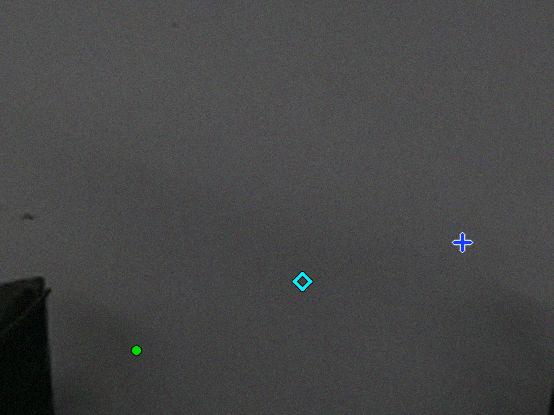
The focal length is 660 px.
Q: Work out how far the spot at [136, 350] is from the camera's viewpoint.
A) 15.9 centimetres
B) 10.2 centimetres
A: B)
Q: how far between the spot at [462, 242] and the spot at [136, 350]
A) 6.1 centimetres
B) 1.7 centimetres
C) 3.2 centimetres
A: A)
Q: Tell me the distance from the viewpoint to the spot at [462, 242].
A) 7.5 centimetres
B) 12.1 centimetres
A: B)
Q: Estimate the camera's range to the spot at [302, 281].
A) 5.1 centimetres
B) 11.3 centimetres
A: B)
